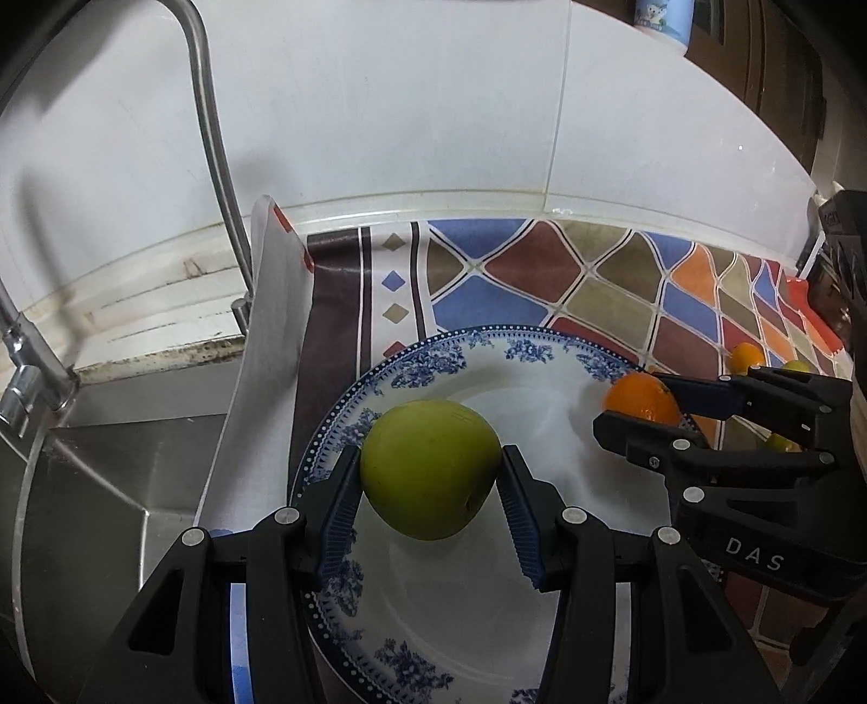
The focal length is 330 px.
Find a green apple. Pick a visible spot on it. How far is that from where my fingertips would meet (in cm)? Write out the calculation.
Where the fingertips would meet: at (429, 454), depth ≈ 13.1 cm
Green apple: at (432, 455), depth ≈ 9.2 cm
Ahead = object depth − fingertip depth = 9.2 − 13.1 = -3.9 cm
Right of the fingertips ≈ 0.1 cm
Down from the fingertips ≈ -1.0 cm
Total distance = √(ahead² + right² + down²) = √((-3.9)² + 0.1² + (-1.0)²) = 4.0 cm
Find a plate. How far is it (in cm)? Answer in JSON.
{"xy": [444, 621], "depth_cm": 10.1}
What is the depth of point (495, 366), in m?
0.184
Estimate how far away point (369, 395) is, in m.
0.164
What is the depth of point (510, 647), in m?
0.093
